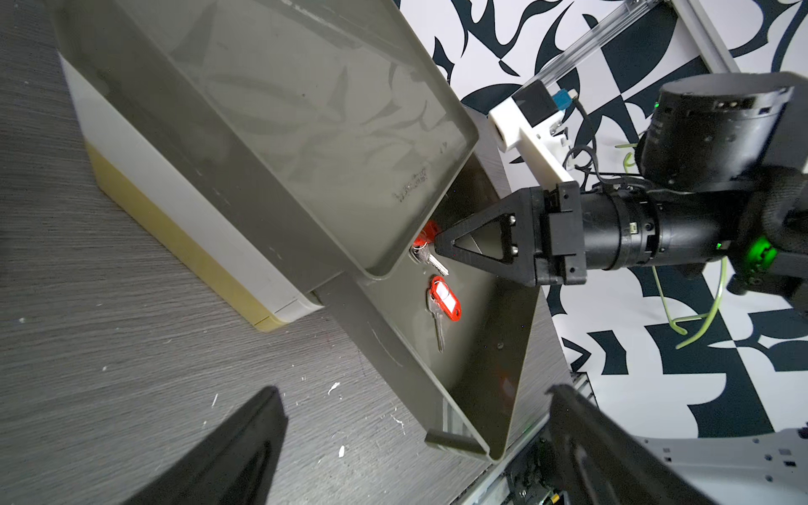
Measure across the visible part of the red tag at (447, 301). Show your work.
Physical size ≈ 4.8 cm
Edge pixels: (431, 278), (459, 318)
Apparent size = √((459 - 431)² + (318 - 278)²) = 49 px
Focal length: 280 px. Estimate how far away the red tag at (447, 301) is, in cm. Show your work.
Distance = focal length × physical size / apparent size = 280 × 4.8 / 49 = 27.4 cm
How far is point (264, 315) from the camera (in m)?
0.25
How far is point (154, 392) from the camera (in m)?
0.23
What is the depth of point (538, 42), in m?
0.69
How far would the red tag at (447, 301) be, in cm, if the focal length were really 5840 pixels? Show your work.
Distance = focal length × physical size / apparent size = 5840 × 4.8 / 49 = 572.1 cm
